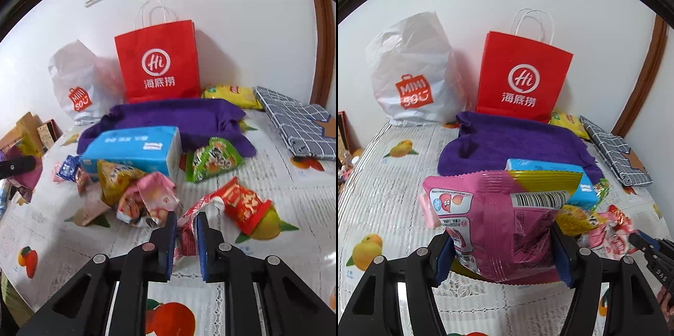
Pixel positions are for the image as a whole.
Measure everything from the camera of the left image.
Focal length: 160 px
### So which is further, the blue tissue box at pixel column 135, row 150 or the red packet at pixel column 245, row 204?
It's the blue tissue box.

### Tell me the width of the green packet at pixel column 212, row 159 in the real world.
About 4.6 cm, judging by the image.

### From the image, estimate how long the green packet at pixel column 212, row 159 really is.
Looks like 8.1 cm.

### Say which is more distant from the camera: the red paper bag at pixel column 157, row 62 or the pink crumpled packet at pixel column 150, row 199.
Looks like the red paper bag.

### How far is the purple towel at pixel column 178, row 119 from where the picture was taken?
Its depth is about 38.3 cm.

